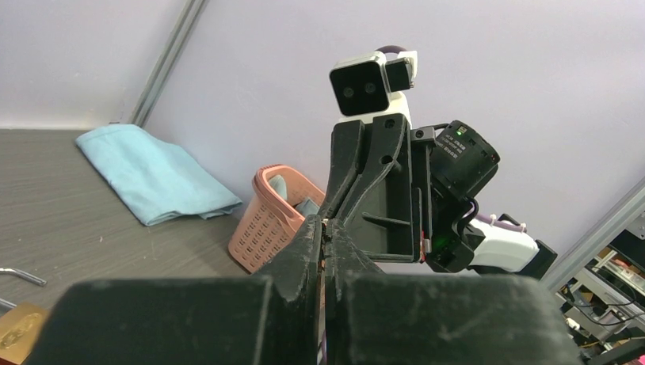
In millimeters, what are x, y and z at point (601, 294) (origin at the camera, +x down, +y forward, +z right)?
(267, 796, 666)

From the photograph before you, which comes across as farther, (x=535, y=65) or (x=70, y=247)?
(x=535, y=65)

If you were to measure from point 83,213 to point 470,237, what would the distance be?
23.76 inches

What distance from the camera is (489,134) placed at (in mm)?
695

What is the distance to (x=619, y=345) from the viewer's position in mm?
1082

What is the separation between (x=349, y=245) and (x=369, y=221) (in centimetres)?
9.2

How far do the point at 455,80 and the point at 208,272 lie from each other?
0.619 m

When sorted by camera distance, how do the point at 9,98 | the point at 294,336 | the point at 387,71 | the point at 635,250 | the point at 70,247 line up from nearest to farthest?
the point at 294,336
the point at 387,71
the point at 70,247
the point at 9,98
the point at 635,250

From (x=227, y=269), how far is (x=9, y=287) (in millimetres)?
329

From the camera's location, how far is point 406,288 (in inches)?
1.32

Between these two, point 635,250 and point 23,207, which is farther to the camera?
point 635,250

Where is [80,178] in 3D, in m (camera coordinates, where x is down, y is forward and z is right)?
(-0.007, 0.645, -0.456)

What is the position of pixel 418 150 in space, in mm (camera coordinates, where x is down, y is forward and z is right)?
(-24, 248, 70)

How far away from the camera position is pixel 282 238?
0.650 m

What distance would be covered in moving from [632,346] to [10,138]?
5.556 ft

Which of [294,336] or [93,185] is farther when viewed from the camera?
[93,185]

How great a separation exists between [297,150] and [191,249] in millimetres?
323

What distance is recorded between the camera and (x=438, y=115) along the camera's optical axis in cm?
71.8

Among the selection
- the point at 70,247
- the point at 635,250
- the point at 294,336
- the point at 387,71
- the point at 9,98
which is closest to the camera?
the point at 294,336

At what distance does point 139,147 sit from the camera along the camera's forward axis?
2.519 ft

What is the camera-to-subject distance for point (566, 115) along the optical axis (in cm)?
64.8

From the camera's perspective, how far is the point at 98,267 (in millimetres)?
511

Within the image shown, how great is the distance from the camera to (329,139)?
31.18 inches
